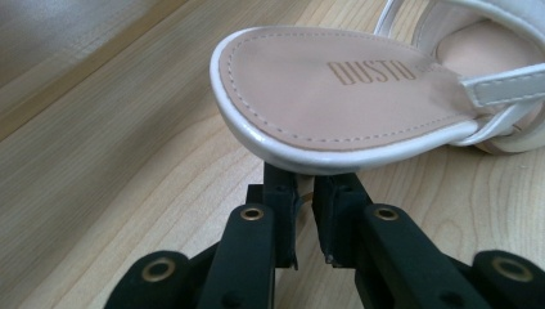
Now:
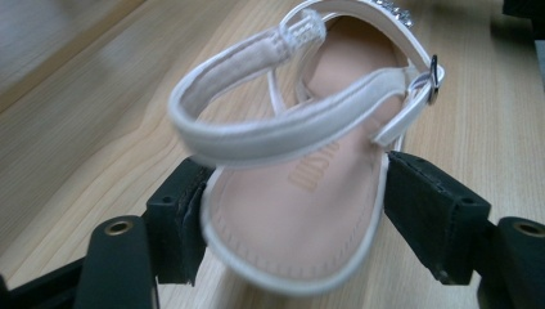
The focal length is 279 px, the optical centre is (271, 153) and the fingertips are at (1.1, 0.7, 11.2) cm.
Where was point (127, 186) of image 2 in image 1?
[212, 179]
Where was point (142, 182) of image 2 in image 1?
[228, 175]
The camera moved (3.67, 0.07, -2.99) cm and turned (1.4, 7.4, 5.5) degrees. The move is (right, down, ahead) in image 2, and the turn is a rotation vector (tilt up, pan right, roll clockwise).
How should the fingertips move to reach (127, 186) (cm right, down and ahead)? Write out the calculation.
Same point in image 1: (212, 179)
Lens distortion: small
Without the rotation = (212, 179) rotated by (-1.4, -7.4, -5.5) degrees = (176, 194)
Parallax in x = 176 - 127 = 49 px
Pixels from centre = 176 - 271 = -95 px
Depth = (focal length * move right - pixels from centre * move ahead) / parallax = (279 * 3.67 - (-95) * (-2.99)) / 49 = (1023.93 - 284.05) / 49 = 739.88 / 49 = 15.1 cm
Right of the camera = (x - centre x) * depth / focal length = (127 - 271) * 15.1 / 279 = -7.8 cm
Down from the camera = (y - centre y) * depth / focal length = (186 - 153) * 15.1 / 279 = 1.8 cm
Offset = (right, down, depth) - fingertips = (-7.8, 1.8, 15.1) - (1.1, 0.7, 11.2) = (-8.9, 1.1, 3.9) cm
Between the fingers? no
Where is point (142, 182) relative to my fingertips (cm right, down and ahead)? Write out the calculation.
Same point in image 1: (228, 175)
Lens distortion: small
Without the rotation = (228, 175) rotated by (-1.4, -7.4, -5.5) degrees = (193, 189)
Parallax in x = 193 - 142 = 51 px
Pixels from centre = 193 - 271 = -78 px
Depth = (focal length * move right - pixels from centre * move ahead) / parallax = (279 * 3.67 - (-78) * (-2.99)) / 51 = (1023.93 - 233.22) / 51 = 790.71 / 51 = 15.5 cm
Right of the camera = (x - centre x) * depth / focal length = (142 - 271) * 15.5 / 279 = -7.2 cm
Down from the camera = (y - centre y) * depth / focal length = (182 - 153) * 15.5 / 279 = 1.6 cm
Offset = (right, down, depth) - fingertips = (-7.2, 1.6, 15.5) - (1.1, 0.7, 11.2) = (-8.3, 0.9, 4.3) cm
Between the fingers? no
